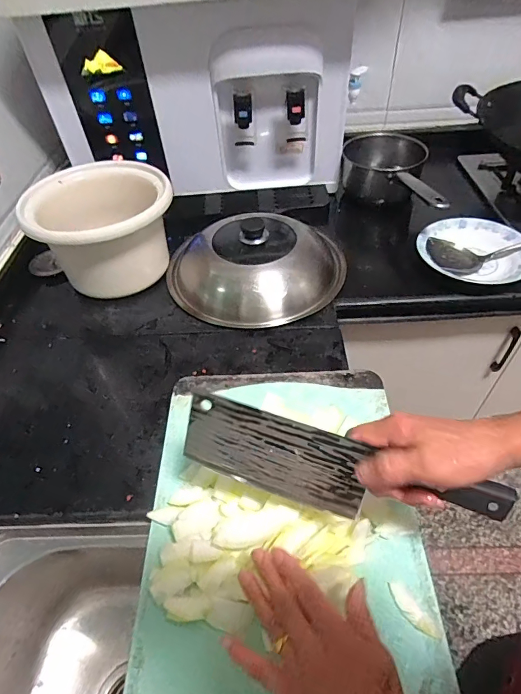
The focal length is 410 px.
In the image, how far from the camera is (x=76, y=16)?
2.146 ft

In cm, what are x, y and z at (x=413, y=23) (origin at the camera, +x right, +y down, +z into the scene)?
(34.1, -72.1, 91.6)

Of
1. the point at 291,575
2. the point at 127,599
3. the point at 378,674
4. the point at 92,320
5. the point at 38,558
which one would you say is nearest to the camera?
the point at 378,674

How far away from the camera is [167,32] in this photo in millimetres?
673

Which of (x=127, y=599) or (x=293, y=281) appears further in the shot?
(x=293, y=281)

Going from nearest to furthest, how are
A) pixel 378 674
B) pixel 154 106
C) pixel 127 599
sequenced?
pixel 378 674 → pixel 127 599 → pixel 154 106

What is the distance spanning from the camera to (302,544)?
1.404ft

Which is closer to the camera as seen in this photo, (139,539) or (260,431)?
(260,431)

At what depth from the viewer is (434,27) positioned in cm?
90.7

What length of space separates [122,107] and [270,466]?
2.428 feet

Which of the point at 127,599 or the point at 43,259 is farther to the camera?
the point at 43,259

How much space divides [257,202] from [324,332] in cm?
39.1

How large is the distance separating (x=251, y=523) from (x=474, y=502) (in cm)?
20.8

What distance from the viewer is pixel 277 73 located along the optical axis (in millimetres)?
736

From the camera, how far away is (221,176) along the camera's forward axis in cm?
89.7

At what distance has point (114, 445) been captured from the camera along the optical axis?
552 millimetres

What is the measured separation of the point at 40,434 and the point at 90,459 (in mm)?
88

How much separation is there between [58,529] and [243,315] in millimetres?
403

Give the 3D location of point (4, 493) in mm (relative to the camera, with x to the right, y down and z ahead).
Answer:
(-314, 180, 506)

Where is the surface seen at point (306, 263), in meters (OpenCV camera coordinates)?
(0.083, -0.150, 0.741)

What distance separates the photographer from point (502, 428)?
1.052 ft

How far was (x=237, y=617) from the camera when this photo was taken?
0.398 m

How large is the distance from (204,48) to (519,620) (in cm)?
144.9
